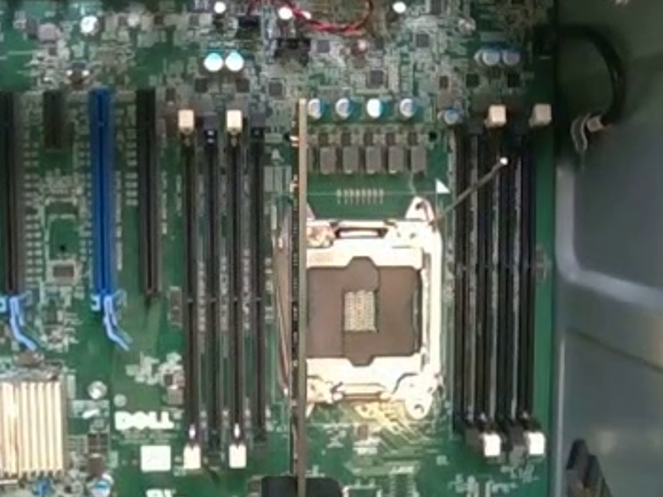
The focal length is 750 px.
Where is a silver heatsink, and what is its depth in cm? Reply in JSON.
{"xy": [12, 425], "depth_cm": 33.7}
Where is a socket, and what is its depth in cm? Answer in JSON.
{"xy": [368, 308], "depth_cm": 34.6}
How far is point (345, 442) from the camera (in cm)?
35.1
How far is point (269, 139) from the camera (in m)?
0.341
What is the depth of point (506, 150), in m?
0.341
